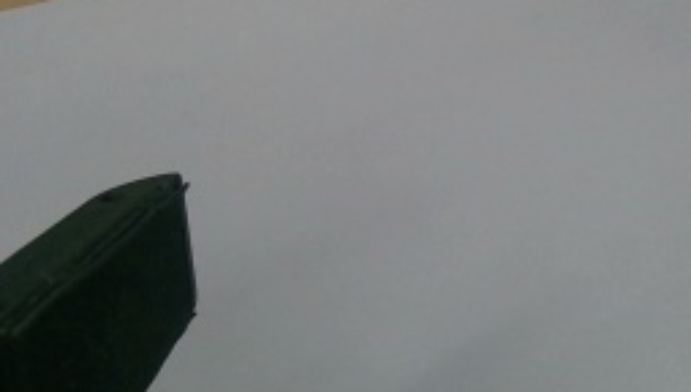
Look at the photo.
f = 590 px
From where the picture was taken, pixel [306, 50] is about 30.7 cm away.
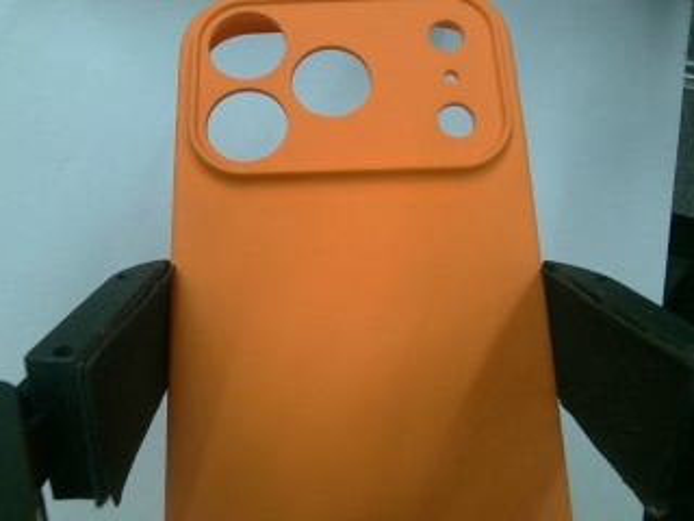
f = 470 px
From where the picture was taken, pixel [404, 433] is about 8.1 cm away.
